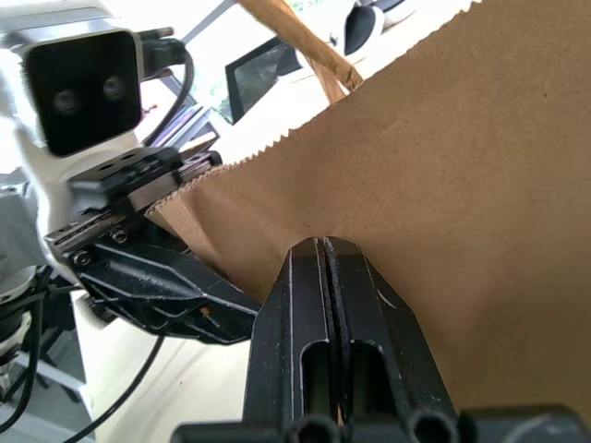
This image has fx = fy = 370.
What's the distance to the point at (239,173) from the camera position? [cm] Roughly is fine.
10 cm
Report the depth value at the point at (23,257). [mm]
188 mm
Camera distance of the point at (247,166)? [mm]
102 mm
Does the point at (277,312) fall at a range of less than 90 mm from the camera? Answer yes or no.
Yes
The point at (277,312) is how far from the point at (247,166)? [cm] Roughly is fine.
5 cm
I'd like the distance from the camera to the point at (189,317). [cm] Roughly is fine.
10 cm
